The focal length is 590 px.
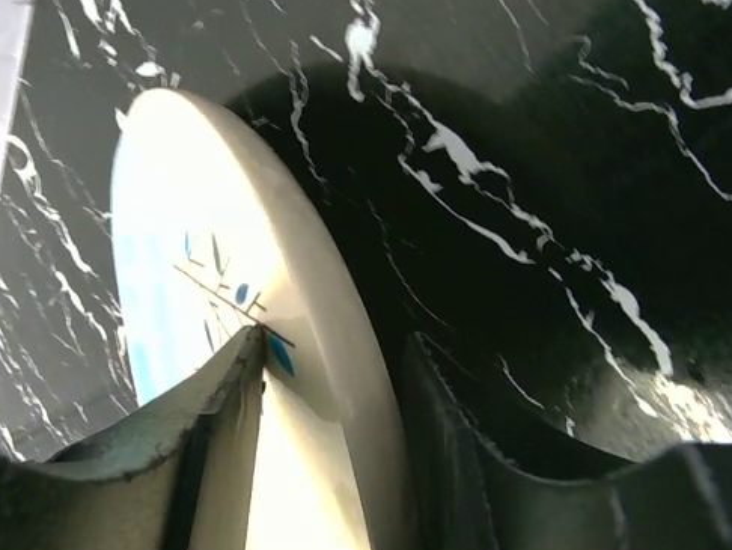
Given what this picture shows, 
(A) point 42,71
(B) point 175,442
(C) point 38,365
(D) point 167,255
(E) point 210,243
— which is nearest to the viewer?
(B) point 175,442

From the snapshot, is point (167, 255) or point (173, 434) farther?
point (167, 255)

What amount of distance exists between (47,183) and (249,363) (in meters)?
0.24

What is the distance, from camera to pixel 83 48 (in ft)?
0.78

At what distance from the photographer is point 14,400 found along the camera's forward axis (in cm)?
48.6

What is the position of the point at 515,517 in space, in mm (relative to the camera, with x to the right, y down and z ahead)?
(16, 26, 65)

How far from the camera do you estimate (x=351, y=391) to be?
0.12 meters

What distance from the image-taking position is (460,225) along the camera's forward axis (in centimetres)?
15.5

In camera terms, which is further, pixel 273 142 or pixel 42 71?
pixel 42 71

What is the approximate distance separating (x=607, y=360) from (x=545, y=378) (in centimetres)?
1.8

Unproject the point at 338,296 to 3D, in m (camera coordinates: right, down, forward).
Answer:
(-0.006, 0.004, 0.123)

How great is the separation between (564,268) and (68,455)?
0.11 metres

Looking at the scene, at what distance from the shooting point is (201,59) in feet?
0.64

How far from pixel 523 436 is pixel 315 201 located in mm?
118

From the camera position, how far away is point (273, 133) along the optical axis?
186mm

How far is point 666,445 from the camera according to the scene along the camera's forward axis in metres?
0.14

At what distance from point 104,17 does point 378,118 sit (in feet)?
0.44

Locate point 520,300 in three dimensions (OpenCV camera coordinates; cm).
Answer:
(3.9, 0.6, 15.2)

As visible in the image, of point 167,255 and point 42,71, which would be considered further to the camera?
point 42,71

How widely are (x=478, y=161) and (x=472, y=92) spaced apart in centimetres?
1.7

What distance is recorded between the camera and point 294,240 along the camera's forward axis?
0.408 ft

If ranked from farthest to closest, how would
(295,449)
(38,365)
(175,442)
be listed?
1. (38,365)
2. (295,449)
3. (175,442)

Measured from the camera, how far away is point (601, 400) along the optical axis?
0.15 meters
